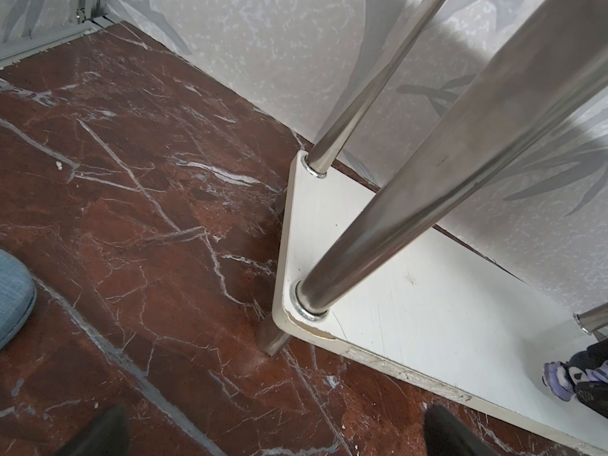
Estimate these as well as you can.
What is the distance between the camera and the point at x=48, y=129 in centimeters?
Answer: 26.2
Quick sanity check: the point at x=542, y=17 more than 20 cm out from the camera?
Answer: no
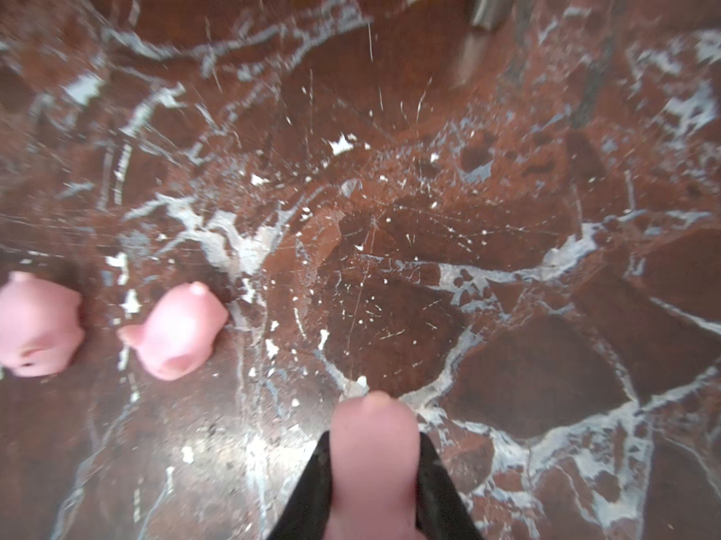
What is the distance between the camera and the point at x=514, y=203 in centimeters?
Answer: 16.1
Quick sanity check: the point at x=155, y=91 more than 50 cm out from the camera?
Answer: no
